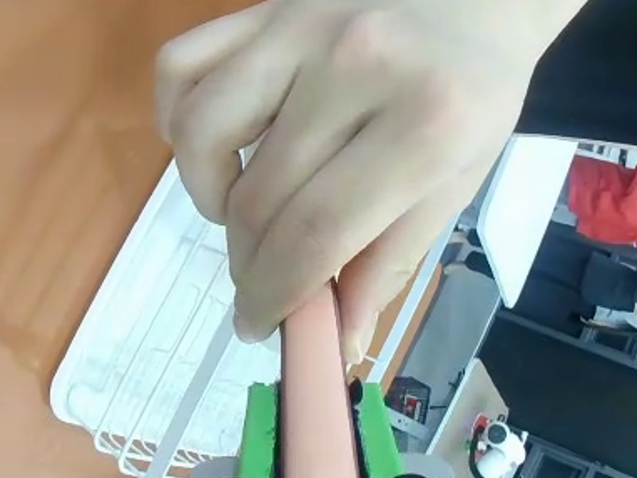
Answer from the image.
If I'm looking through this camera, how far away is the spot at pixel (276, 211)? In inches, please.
about 7.5 inches

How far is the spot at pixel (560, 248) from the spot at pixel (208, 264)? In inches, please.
about 144.0 inches

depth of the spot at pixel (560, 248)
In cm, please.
about 381.1 centimetres

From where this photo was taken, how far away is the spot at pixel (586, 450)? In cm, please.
about 434.0 centimetres

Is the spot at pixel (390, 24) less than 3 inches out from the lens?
no

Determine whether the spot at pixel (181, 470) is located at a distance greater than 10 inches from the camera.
yes

